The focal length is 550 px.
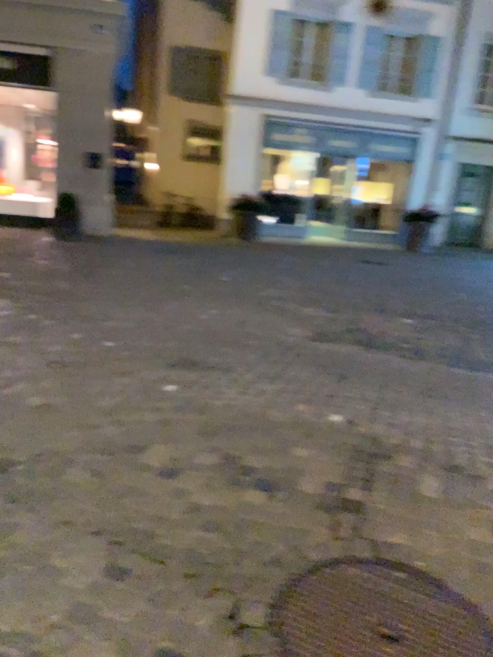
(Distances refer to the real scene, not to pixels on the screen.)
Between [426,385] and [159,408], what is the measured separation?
1.98 metres

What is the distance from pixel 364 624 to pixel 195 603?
0.54m

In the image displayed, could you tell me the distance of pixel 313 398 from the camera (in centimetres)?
351

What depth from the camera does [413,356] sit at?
4.66 m

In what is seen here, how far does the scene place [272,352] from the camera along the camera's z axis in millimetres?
4370

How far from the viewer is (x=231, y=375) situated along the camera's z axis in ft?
12.4

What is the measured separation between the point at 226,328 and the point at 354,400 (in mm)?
1678

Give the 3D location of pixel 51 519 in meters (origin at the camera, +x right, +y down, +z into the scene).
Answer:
(-0.75, 0.73, 2.13)

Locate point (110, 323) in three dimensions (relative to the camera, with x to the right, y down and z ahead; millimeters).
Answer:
(-1152, -41, 4666)

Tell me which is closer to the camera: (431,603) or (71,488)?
(431,603)

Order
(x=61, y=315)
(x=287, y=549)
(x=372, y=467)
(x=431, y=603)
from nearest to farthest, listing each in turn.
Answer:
(x=431, y=603)
(x=287, y=549)
(x=372, y=467)
(x=61, y=315)

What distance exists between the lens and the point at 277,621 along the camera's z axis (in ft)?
5.73

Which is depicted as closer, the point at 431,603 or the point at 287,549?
the point at 431,603

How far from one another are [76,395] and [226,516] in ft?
4.54

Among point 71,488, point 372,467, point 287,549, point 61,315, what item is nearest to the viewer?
point 287,549

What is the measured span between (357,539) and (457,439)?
121cm

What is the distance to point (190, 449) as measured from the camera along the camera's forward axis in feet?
8.98

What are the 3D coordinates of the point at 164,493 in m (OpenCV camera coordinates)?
(-0.35, 0.70, 2.36)

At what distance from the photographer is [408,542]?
2184 mm

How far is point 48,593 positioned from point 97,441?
39.9 inches

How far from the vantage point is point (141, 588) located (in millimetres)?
1821

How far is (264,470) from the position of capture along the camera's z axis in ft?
8.56
